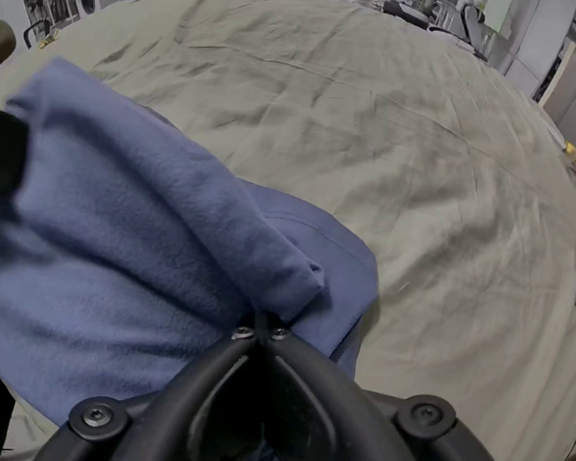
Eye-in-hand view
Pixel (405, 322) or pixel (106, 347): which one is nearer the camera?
pixel (106, 347)

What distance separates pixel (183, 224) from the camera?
0.10 metres

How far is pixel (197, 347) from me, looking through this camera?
0.10 metres

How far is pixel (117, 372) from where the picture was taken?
0.08 metres

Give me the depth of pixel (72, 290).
0.08 metres

